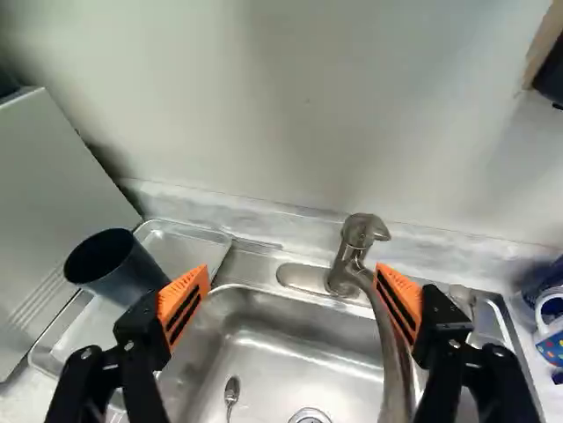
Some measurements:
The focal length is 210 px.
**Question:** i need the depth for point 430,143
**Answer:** 28.8 cm

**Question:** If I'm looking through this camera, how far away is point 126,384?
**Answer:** 8.8 cm

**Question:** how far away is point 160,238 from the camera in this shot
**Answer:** 50.7 cm

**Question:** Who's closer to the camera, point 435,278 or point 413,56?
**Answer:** Point 413,56

